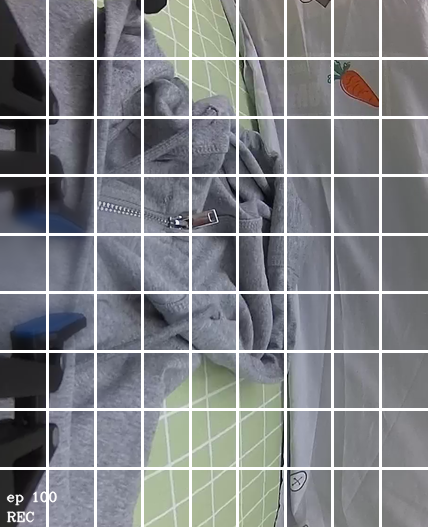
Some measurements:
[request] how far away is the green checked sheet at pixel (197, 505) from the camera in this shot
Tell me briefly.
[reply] Roughly 0.228 metres.
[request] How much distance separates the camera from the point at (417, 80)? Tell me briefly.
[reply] It's roughly 0.283 metres from the lens.
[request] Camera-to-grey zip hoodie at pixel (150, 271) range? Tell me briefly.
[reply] I'd say 0.174 metres.
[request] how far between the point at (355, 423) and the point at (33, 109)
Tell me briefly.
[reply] 0.400 metres or so.
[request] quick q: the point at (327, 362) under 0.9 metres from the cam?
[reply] Yes
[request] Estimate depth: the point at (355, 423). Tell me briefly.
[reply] 0.338 metres from the camera.
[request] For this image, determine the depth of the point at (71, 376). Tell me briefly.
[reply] 0.125 metres.
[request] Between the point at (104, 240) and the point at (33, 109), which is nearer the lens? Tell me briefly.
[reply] The point at (33, 109) sits closer.
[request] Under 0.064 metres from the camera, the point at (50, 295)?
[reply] No
